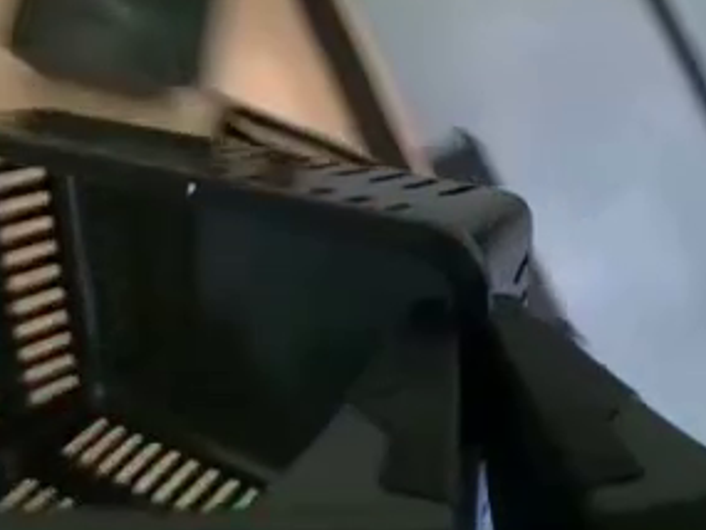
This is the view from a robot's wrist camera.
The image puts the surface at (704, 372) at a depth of 5 feet.
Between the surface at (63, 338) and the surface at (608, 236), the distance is 5 feet.
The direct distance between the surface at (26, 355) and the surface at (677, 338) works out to 5 feet.
